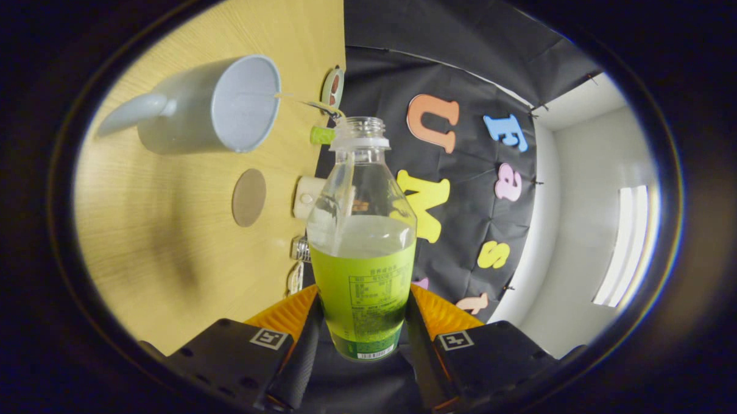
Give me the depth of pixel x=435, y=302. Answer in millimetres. 109
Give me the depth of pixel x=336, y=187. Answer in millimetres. 101
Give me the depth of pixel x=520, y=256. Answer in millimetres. 977
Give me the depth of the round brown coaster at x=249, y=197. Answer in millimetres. 336
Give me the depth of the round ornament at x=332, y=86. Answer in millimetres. 581
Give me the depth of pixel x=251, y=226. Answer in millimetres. 365
